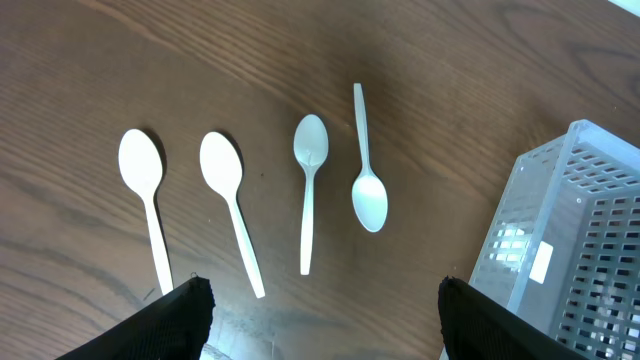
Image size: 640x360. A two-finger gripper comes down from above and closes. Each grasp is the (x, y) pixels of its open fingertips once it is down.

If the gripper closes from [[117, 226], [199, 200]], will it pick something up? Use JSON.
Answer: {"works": false, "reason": "misses"}

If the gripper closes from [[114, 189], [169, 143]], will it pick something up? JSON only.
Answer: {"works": true}

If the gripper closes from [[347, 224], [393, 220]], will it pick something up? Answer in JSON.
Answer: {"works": true}

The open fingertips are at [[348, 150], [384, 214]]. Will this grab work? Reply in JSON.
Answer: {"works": false, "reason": "finger_hits_object"}

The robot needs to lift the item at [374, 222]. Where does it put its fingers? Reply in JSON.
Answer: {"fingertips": [[338, 199], [396, 196]]}

